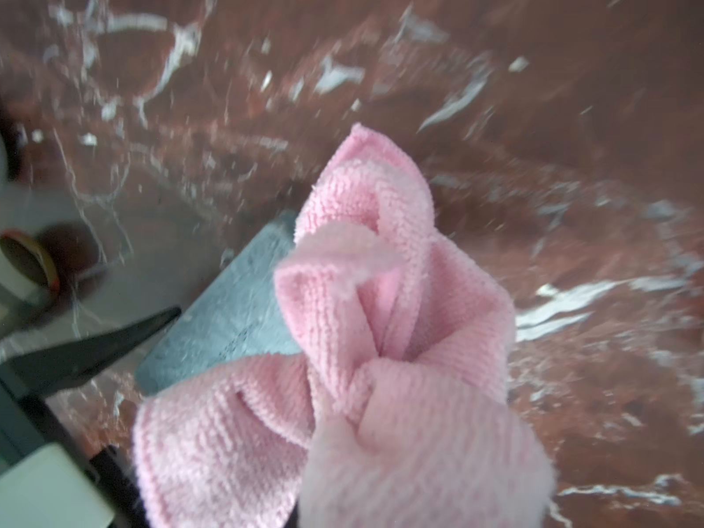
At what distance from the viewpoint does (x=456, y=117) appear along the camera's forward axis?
14.1 centimetres

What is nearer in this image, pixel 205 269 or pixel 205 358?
pixel 205 358

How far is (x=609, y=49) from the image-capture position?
0.387ft

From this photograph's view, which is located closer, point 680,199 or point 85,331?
point 680,199

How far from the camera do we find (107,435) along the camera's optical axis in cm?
30.6

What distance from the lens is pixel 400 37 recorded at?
138mm

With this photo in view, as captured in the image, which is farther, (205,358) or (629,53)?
(205,358)

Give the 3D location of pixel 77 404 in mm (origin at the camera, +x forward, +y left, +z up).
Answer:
(307, 275, -131)

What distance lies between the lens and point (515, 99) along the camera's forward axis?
0.132 metres

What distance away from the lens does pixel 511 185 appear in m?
0.142

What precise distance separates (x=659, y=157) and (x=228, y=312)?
218mm

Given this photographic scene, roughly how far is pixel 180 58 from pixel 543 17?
0.618 ft

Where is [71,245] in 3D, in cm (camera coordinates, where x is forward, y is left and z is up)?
(24.4, 22.5, 1.4)

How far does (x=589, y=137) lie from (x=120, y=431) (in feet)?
1.390

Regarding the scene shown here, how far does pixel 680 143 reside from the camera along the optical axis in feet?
0.392

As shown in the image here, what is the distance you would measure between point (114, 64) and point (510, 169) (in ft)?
0.789

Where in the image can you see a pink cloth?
(355, 343)

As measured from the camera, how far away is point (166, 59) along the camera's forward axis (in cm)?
17.6
